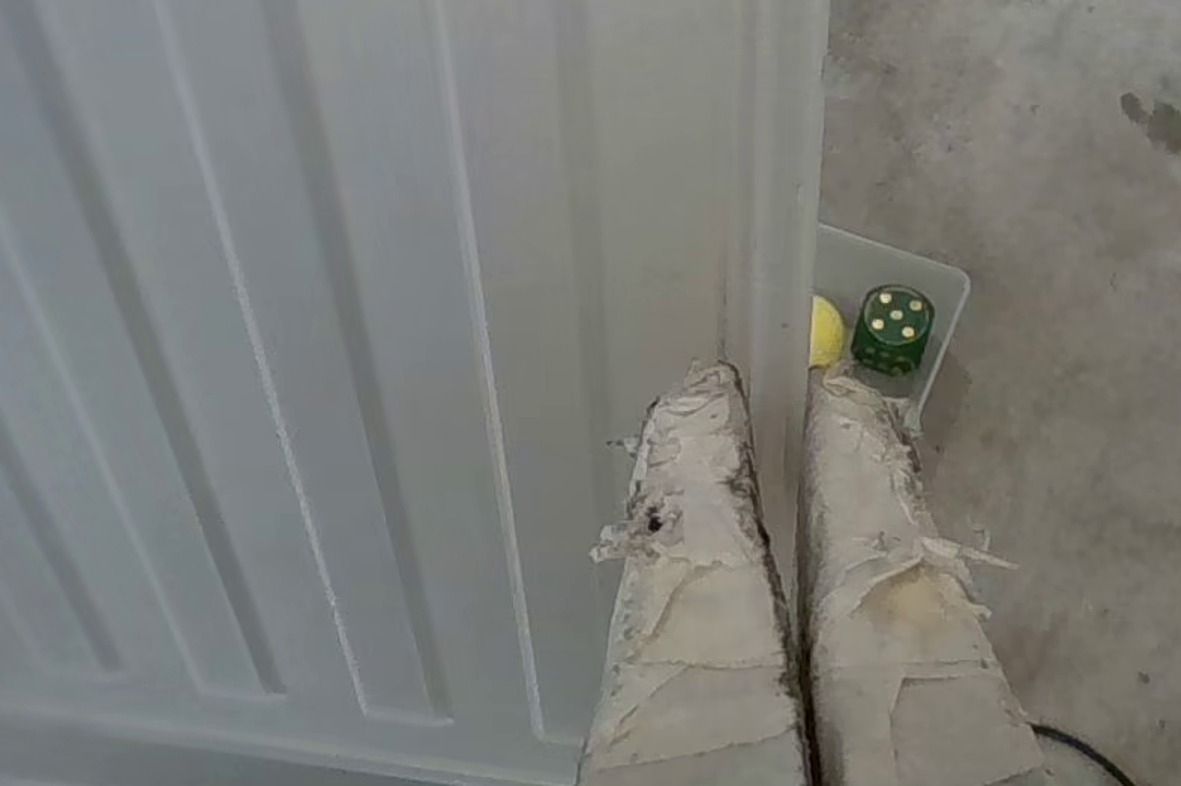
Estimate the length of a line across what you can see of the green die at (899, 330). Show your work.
Physical size ≈ 5.0 cm
Edges: (858, 320), (927, 338)
Size in pixels = sqrt((927 - 858)^2 + (338 - 320)^2) = 71 px
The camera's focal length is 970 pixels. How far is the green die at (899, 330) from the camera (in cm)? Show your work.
Distance from the camera = focal length * physical size / size in pixels = 970 * 5.0 / 71 = 68.3 cm
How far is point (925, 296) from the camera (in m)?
0.689
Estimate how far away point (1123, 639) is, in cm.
64.7
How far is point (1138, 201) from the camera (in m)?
0.753
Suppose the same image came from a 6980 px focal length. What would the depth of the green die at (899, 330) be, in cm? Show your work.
Distance from the camera = focal length * physical size / size in pixels = 6980 * 5.0 / 71 = 491.5 cm
